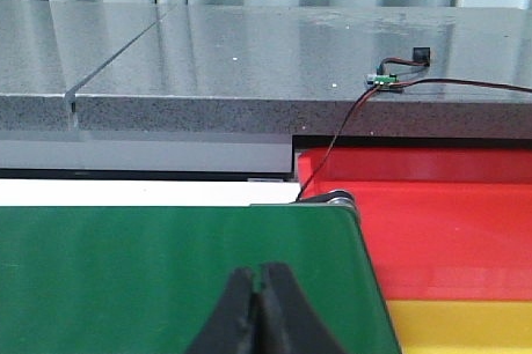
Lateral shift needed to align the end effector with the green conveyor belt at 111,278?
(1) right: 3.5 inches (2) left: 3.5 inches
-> (2) left: 3.5 inches
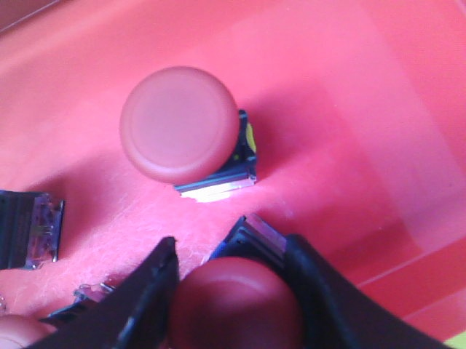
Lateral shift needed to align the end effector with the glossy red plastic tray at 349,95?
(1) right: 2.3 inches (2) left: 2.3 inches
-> (1) right: 2.3 inches
